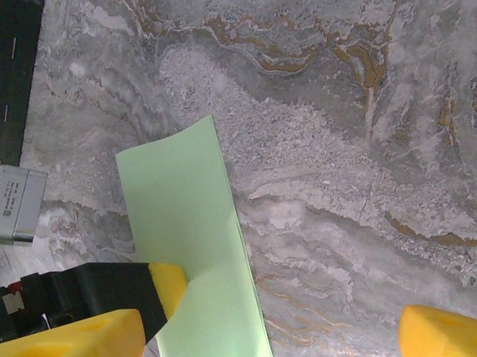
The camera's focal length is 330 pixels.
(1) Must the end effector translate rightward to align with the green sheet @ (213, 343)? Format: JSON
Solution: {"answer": false}
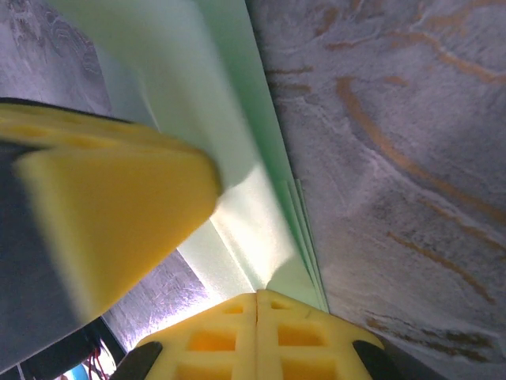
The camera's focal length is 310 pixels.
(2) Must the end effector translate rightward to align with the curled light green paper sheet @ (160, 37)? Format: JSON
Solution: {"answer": false}
